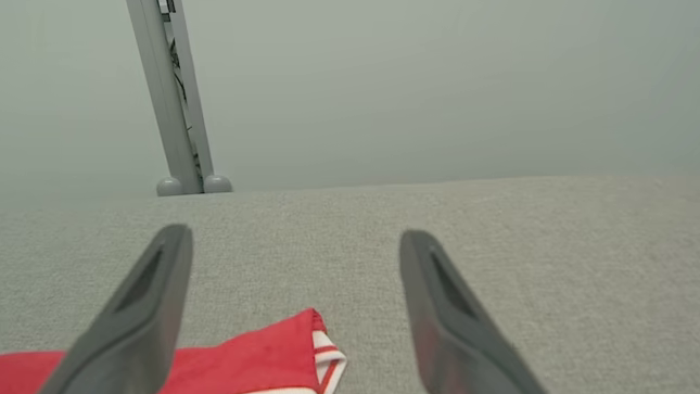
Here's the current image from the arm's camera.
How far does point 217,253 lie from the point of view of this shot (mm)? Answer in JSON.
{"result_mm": 355}
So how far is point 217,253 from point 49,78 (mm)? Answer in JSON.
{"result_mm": 470}
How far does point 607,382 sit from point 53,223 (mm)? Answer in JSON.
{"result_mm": 405}
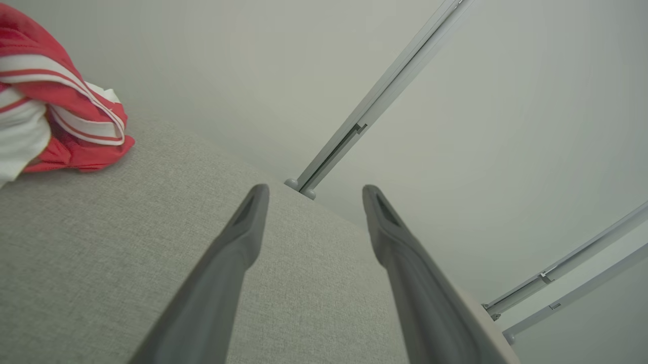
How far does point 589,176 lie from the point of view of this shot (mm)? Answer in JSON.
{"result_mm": 781}
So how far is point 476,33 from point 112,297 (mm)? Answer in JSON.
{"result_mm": 791}
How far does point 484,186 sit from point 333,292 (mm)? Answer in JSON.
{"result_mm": 715}
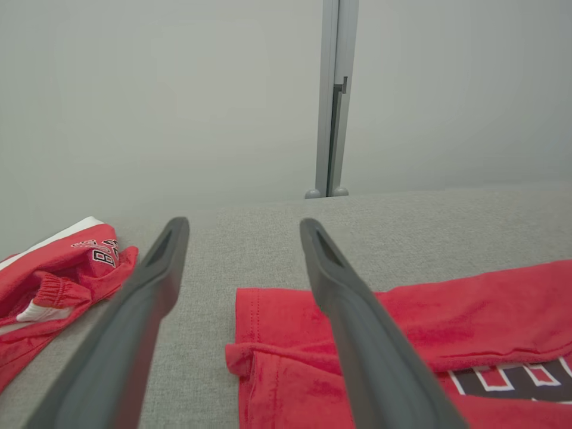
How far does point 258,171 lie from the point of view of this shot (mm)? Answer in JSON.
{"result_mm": 699}
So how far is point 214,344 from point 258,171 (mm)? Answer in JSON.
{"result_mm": 518}
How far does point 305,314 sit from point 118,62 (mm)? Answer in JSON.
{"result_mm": 607}
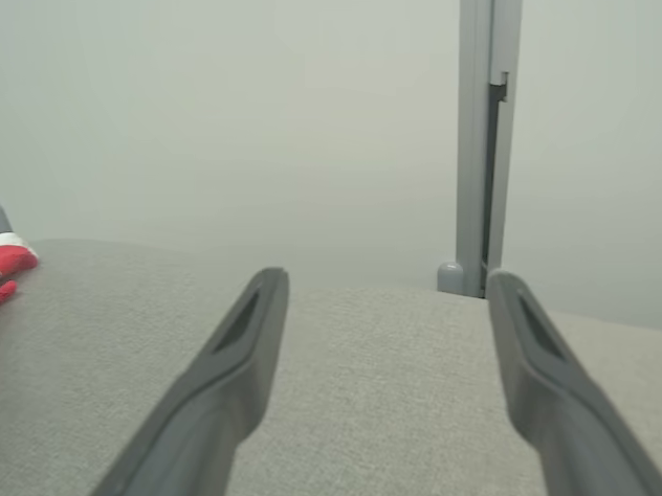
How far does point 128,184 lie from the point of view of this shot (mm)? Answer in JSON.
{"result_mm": 946}
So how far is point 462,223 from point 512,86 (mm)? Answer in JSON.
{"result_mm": 188}
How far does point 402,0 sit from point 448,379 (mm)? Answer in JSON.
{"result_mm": 455}
